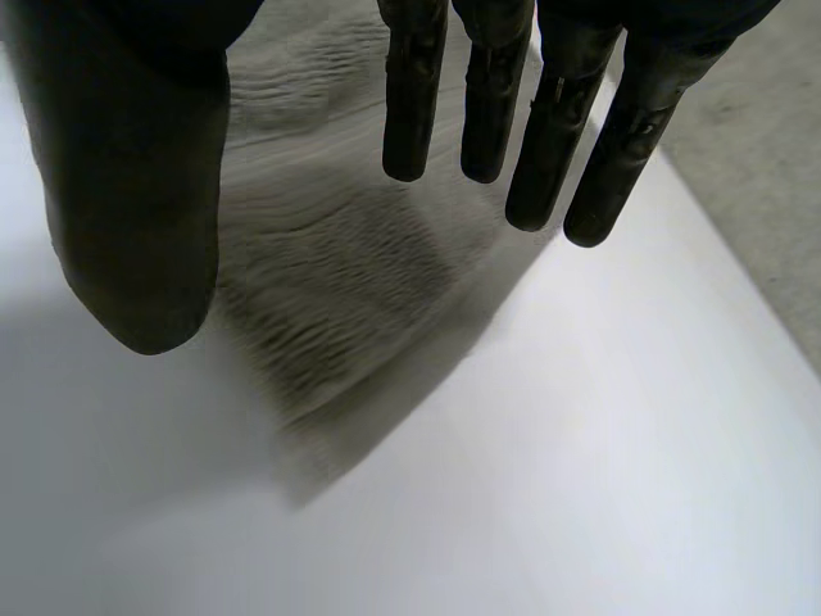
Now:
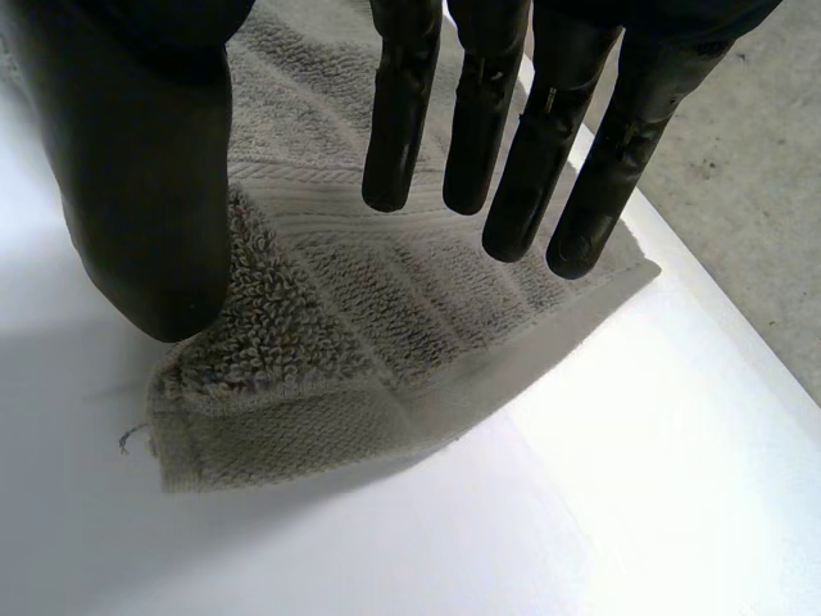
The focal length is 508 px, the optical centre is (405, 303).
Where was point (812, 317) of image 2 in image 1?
[816, 275]
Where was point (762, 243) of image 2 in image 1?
[772, 195]
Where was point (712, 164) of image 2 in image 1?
[726, 108]
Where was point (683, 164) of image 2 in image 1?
[693, 108]
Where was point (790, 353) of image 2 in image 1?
[789, 311]
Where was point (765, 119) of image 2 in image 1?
[791, 57]
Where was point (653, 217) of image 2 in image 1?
[659, 164]
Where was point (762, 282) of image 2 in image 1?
[768, 237]
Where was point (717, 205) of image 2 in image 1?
[729, 153]
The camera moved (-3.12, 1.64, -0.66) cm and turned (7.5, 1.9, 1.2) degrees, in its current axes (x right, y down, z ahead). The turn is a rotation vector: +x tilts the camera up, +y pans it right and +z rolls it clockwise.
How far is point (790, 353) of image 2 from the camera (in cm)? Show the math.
In image 1: (789, 311)
Lens distortion: small
With the camera's turn undone = (789, 311) rotated by (-7.5, -1.9, -1.2) degrees = (767, 369)
Shift in x = 767 - 790 = -23 px
Pixels from centre = 767 - 405 = 362 px
Depth = (focal length * move right - pixels from centre * move ahead) / shift = (508 * (-3.12) - 362 * (-0.66)) / (-23) = (-1584.96 - (-238.92)) / (-23) = -1346.04 / (-23) = 58.5 cm
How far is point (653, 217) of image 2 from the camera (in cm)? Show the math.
In image 1: (659, 164)
Lens distortion: small
With the camera's turn undone = (659, 164) rotated by (-7.5, -1.9, -1.2) degrees = (630, 230)
Shift in x = 630 - 653 = -23 px
Pixels from centre = 630 - 405 = 225 px
Depth = (focal length * move right - pixels from centre * move ahead) / shift = (508 * (-3.12) - 225 * (-0.66)) / (-23) = (-1584.96 - (-148.5)) / (-23) = -1436.46 / (-23) = 62.5 cm
